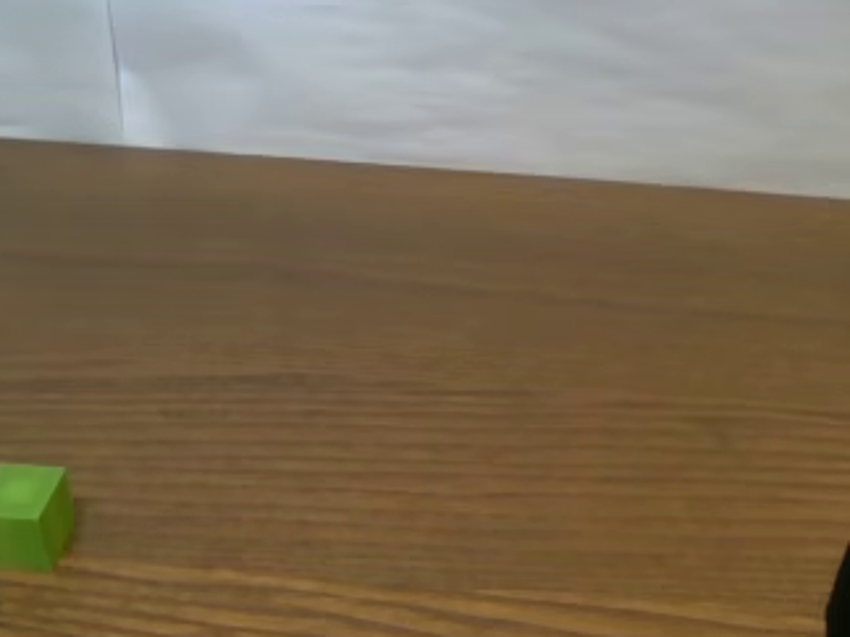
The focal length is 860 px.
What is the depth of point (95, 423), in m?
0.381
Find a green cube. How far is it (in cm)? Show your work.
Position in the image: (22, 504)
Edge pixels: (19, 465), (19, 567)
Apparent size = 567 - 465 = 102 px
Physical size ≈ 3.7 cm
Distance from the camera = focal length · physical size / apparent size = 860 · 3.7 / 102 = 31.2 cm
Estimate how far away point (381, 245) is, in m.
0.536
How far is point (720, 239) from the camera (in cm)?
56.9
